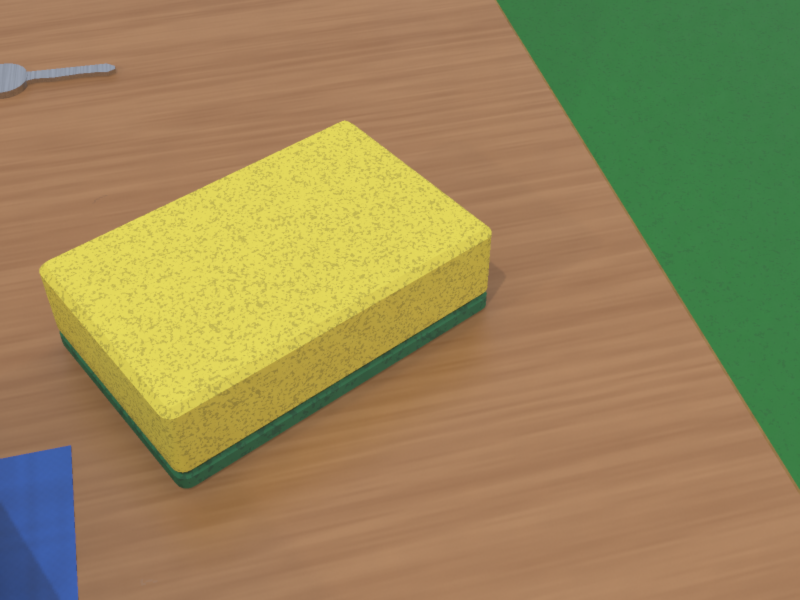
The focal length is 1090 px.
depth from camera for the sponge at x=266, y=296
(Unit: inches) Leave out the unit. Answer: 11.1
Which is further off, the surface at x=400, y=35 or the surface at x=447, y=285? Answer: surface at x=400, y=35
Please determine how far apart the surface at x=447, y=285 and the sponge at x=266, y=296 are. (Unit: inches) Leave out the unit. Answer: 2.0
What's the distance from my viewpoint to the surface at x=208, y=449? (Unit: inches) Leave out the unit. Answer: 10.7
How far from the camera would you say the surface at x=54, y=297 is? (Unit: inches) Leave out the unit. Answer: 11.4
